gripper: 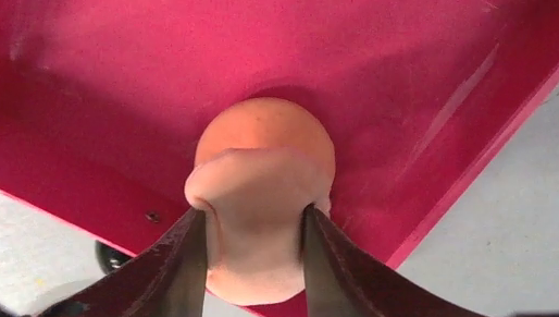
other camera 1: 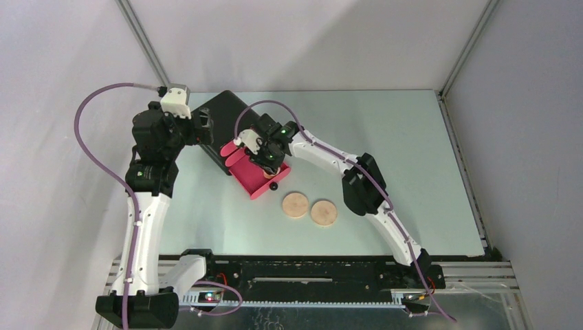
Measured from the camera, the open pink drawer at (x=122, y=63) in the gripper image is 6.8 in away.
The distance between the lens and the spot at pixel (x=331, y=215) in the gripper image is 7.9 in.
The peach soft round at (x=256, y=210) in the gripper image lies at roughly 5.6 in from the camera.
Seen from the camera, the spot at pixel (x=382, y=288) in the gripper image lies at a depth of 3.3 in.
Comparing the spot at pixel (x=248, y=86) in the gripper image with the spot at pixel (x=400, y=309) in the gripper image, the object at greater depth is the spot at pixel (x=248, y=86) in the gripper image.
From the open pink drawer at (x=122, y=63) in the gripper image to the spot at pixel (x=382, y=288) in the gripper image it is 5.1 in.
